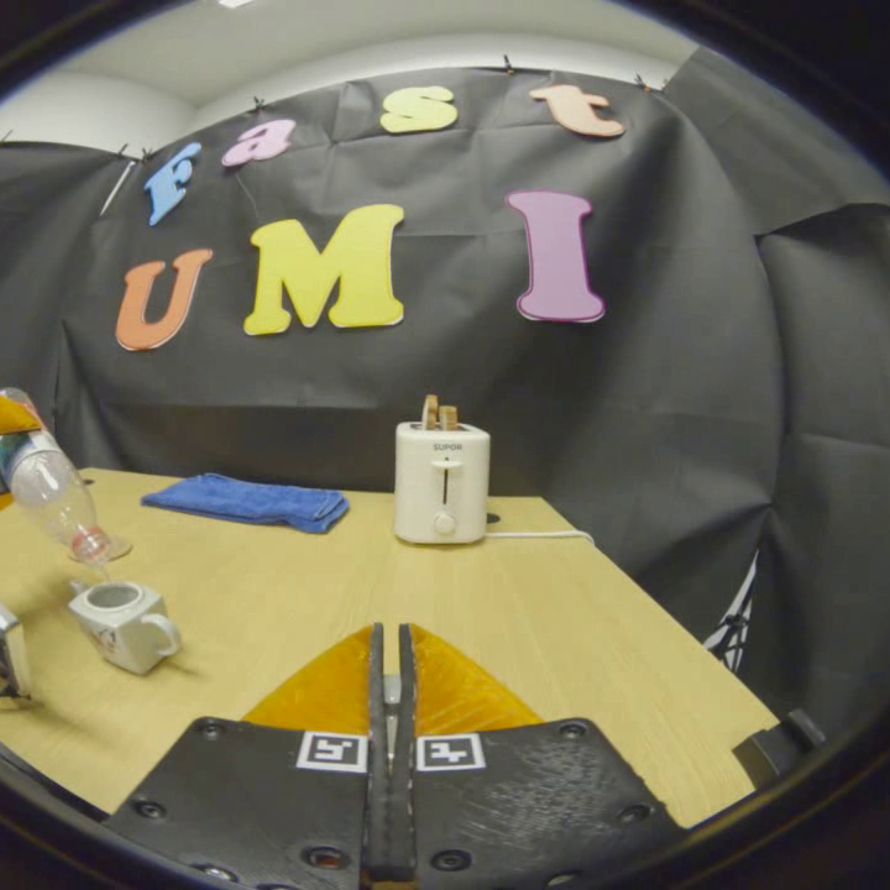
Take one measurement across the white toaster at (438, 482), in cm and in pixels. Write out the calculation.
Physical size ≈ 12.3 cm
Endpoints: (394, 482), (487, 484)
Size in the image = √((487 − 394)² + (484 − 482)²) = 93 px
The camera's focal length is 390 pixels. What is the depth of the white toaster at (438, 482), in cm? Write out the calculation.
Depth = focal length × physical size ÷ size in the image = 390 × 12.3 ÷ 93 = 51.6 cm
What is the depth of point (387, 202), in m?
0.68
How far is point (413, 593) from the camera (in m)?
0.38
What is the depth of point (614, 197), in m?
0.52
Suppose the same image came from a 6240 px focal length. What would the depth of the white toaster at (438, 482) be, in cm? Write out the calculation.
Depth = focal length × physical size ÷ size in the image = 6240 × 12.3 ÷ 93 = 825.3 cm
